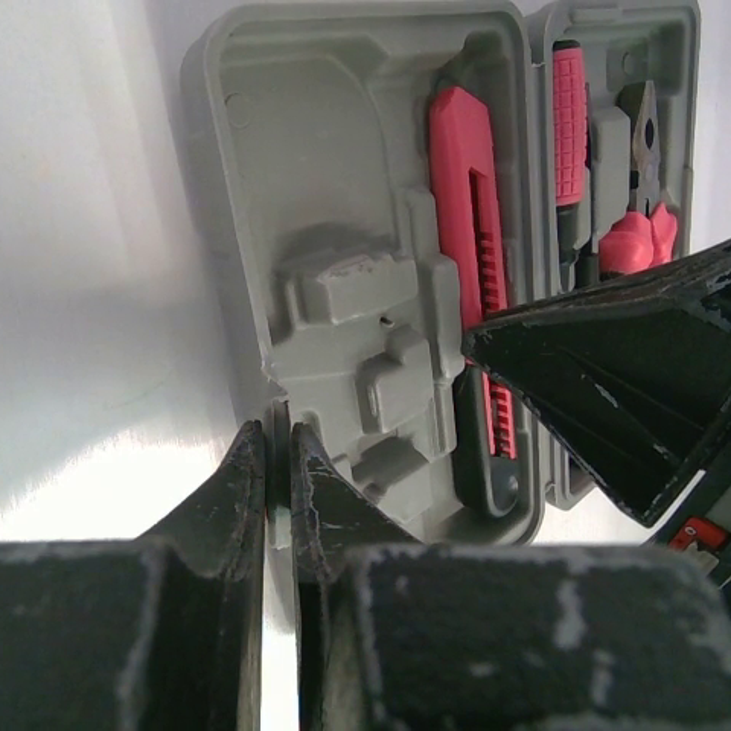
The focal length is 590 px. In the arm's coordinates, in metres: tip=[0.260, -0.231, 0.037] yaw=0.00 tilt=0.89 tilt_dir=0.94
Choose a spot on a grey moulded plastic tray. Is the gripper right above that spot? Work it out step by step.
Grey moulded plastic tray: at (305, 98)
Going straight down, the gripper lands at: (278, 440)
Gap right in the image ≈ 0.026 m
Gap up in the image ≈ 0.088 m
Image right, in the arm's axes = (cos(yaw), sin(yaw)) = (cos(0.00), sin(0.00)) = (1.000, 0.000)
Image up, in the arm's axes = (-sin(yaw), cos(yaw)) = (0.000, 1.000)
Move = gap right × image right + gap up × image up = 0.026 × (1.000, 0.000) + 0.088 × (0.000, 1.000) = (0.026, 0.088) m
Target = tip + move = (0.260, -0.231) + (0.026, 0.088) = (0.286, -0.143) m
Length of the move = √(0.026² + 0.088²) = 0.092 m
Lined up (within 0.02 m)? 0.092 ≥ 0.02, so no
